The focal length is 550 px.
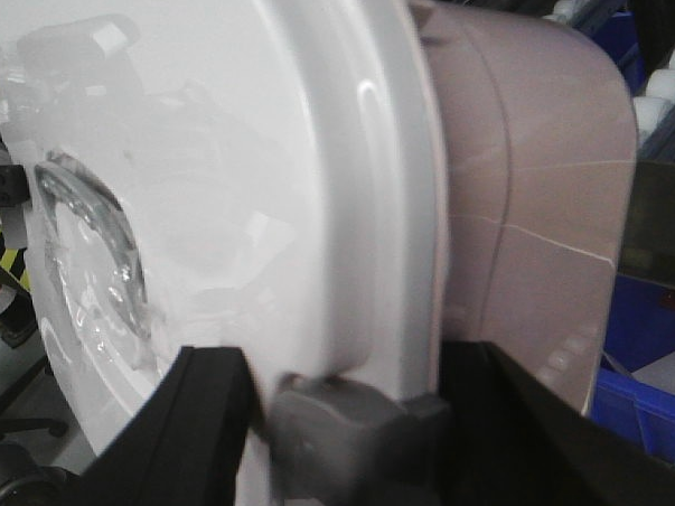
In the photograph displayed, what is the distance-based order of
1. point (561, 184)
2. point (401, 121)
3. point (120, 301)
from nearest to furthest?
point (401, 121)
point (561, 184)
point (120, 301)

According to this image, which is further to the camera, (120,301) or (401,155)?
(120,301)

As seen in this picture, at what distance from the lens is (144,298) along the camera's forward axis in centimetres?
15.1

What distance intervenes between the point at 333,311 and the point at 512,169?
0.04 m

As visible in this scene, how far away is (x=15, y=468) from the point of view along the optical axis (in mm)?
499

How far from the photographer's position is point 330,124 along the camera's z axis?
0.265ft

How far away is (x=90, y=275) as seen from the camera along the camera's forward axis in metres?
0.18

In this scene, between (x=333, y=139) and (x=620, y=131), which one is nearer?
(x=333, y=139)

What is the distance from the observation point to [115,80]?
123 mm

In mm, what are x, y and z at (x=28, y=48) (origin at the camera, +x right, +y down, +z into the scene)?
(-95, -63, 167)

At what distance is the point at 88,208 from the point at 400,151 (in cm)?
11.0

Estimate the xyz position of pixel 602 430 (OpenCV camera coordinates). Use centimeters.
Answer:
(3.8, 2.5, 8.1)

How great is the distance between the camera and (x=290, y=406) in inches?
3.71

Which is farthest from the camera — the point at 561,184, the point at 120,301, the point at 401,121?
the point at 120,301

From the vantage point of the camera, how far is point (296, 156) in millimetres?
85

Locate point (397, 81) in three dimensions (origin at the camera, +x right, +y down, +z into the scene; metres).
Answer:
(0.009, -0.025, 0.079)

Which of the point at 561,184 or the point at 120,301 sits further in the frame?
the point at 120,301

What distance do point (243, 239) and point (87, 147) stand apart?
3.01 inches

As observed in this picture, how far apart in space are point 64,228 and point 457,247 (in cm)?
14.9

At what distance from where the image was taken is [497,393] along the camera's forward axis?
0.09 metres

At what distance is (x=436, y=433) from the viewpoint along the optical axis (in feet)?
0.29

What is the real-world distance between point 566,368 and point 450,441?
0.06 metres
